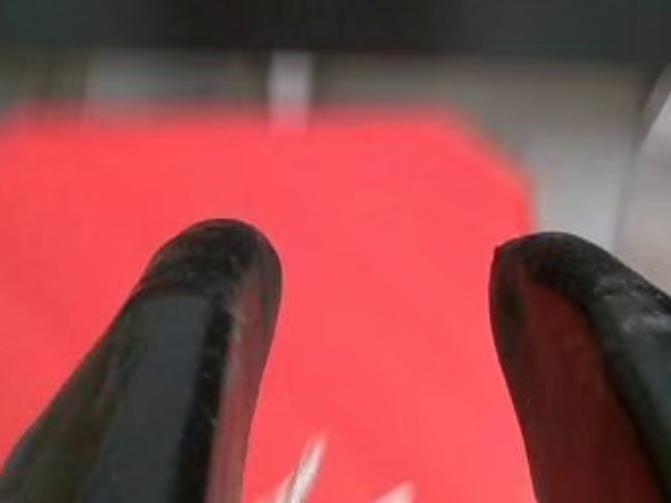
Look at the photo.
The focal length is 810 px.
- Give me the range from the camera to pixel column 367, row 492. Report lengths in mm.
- 247 millimeters
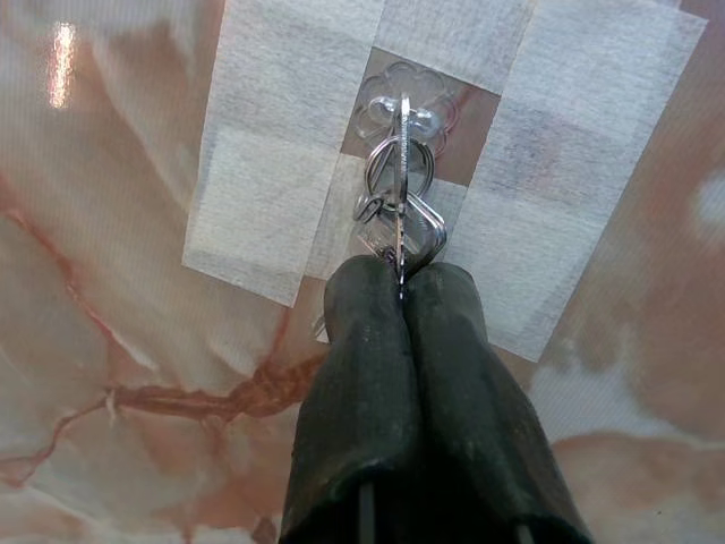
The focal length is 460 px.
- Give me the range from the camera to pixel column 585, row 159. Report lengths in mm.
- 100 millimeters
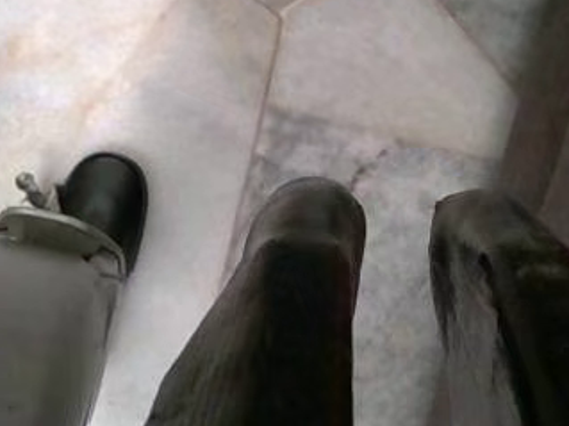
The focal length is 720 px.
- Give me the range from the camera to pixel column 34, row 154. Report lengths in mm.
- 627 millimeters
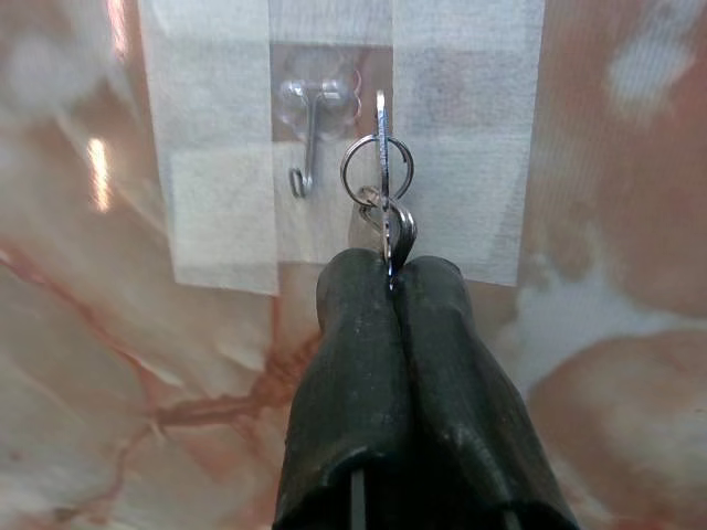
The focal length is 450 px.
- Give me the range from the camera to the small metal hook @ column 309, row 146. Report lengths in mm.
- 114 millimeters
